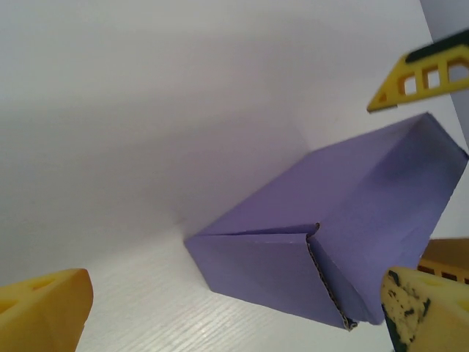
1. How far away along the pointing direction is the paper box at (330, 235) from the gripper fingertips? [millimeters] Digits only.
15
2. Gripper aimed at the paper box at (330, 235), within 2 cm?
Nope.
